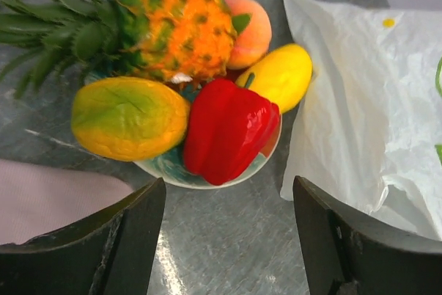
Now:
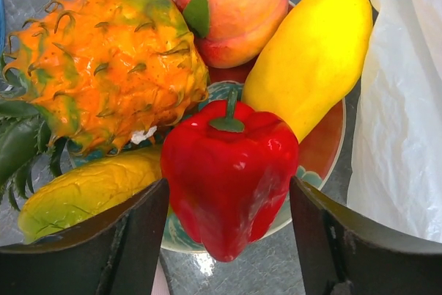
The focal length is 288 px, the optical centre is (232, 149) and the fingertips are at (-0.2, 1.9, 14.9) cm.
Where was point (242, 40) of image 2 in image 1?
[248, 53]
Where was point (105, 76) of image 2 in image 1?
[199, 25]
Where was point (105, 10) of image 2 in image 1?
out of view
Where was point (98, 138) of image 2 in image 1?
[161, 63]
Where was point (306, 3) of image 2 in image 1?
[285, 49]
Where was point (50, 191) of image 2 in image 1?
[125, 81]
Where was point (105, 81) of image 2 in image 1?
[197, 27]
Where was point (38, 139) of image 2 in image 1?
[106, 44]
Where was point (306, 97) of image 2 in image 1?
[277, 98]
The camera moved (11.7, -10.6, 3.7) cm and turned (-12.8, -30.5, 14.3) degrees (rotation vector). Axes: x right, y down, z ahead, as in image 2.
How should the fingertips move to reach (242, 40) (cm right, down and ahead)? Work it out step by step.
Same point in image 1: (248, 53)
Lens distortion: small
Corrected for the turn = (248, 53) rotated by (12.8, 30.5, -14.3) degrees = (391, -77)
Disparity in x = 391 − 242 = 149 px
Pixels from centre = 391 − 232 = 159 px
Depth = (focal length × move right − pixels from centre × move ahead) / disparity = (288 × 11.7 − 159 × 3.7) / 149 = (3369.6 − 588.3) / 149 = 2781.3 / 149 = 18.7 cm
Right of the camera = (x − centre x) × depth / focal length = (242 − 232) × 18.7 / 288 = 0.6 cm
Down from the camera = (y − centre y) × depth / focal length = (40 − 149) × 18.7 / 288 = -7.1 cm
Offset = (right, down, depth) − fingertips = (0.6, -7.1, 18.7) − (-0.2, 1.9, 14.9) = (0.8, -9.0, 3.8) cm
Would closing now pinch that exact spot? no
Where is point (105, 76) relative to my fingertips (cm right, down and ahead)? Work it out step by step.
Same point in image 1: (199, 25)
Lens distortion: small
Corrected for the turn = (199, 25) rotated by (12.8, 30.5, -14.3) degrees = (318, -78)
Disparity in x = 318 − 105 = 213 px
Pixels from centre = 318 − 232 = 86 px
Depth = (focal length × move right − pixels from centre × move ahead) / disparity = (288 × 11.7 − 86 × 3.7) / 213 = (3369.6 − 318.2) / 213 = 3051.4 / 213 = 14.3 cm
Right of the camera = (x − centre x) × depth / focal length = (105 − 232) × 14.3 / 288 = -6.3 cm
Down from the camera = (y − centre y) × depth / focal length = (76 − 149) × 14.3 / 288 = -3.6 cm
Offset = (right, down, depth) − fingertips = (-6.3, -3.6, 14.3) − (-0.2, 1.9, 14.9) = (-6.1, -5.5, -0.6) cm
Would closing now pinch that exact spot? no
